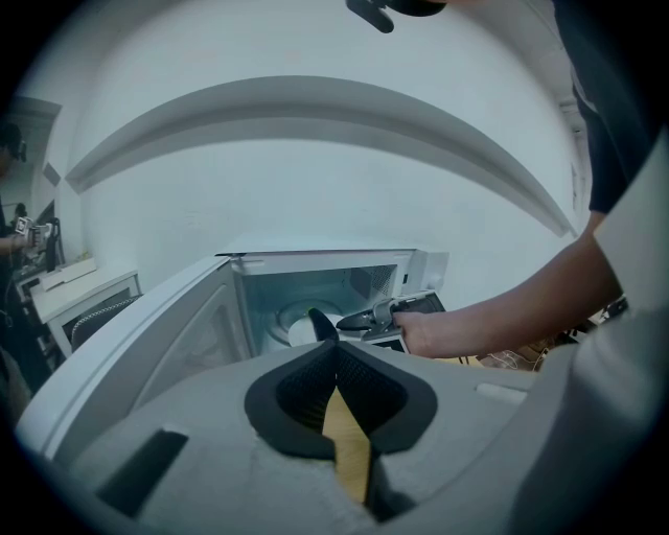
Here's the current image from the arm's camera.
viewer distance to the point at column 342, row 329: 28 cm
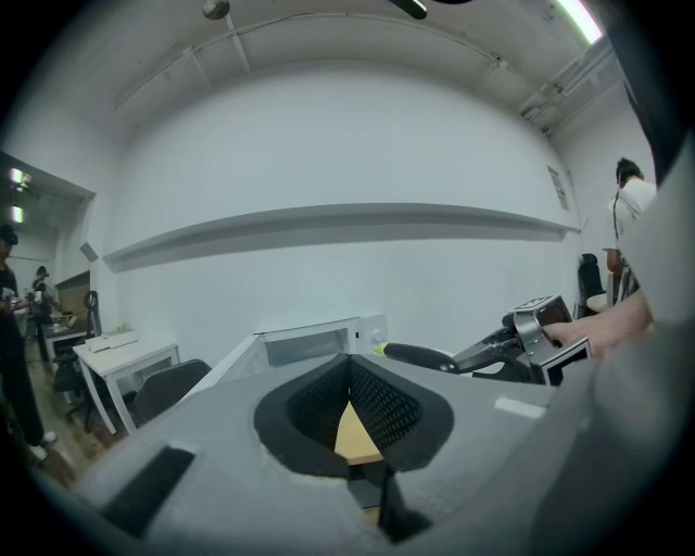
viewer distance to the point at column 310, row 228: 86 cm
